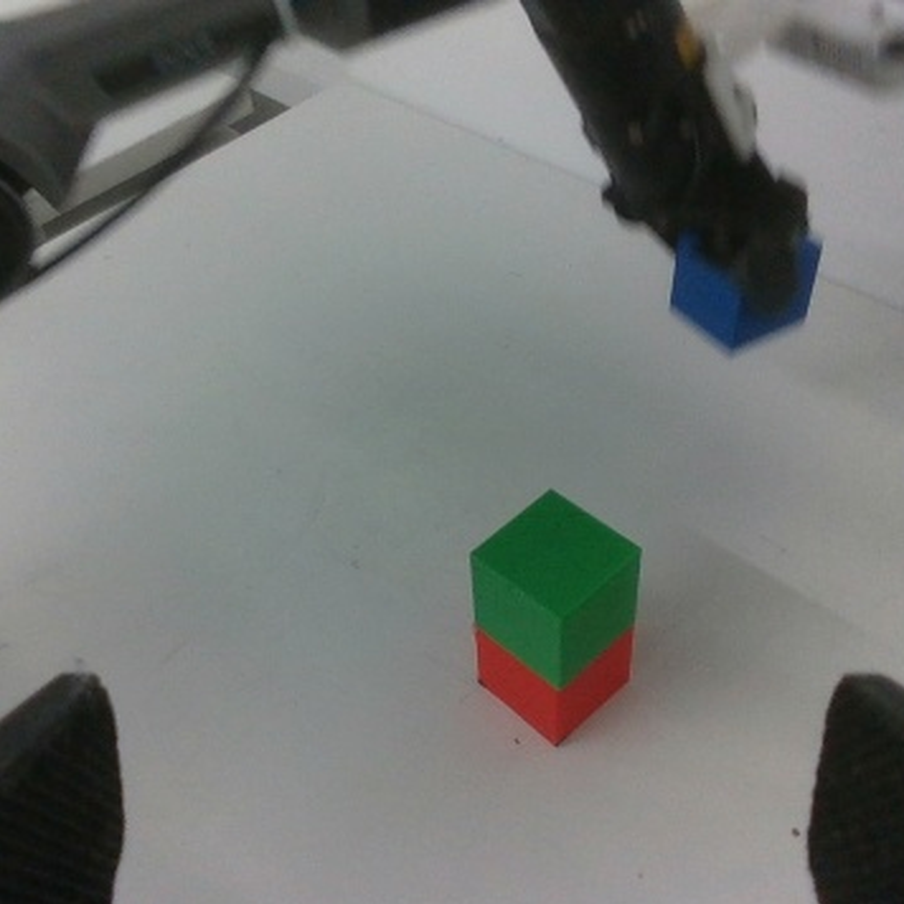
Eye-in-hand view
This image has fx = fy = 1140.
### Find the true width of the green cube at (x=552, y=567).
My estimate is 2.6 in.

